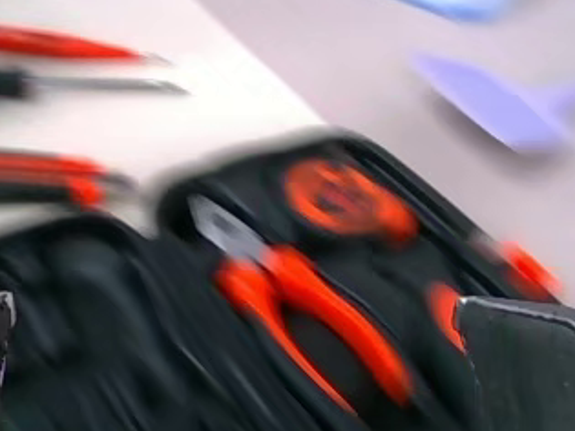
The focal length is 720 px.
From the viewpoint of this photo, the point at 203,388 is 284 millimeters away.
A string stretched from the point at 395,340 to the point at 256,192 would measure 108 millimeters.
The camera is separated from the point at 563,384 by 79 millimeters.
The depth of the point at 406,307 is 325 millimeters.
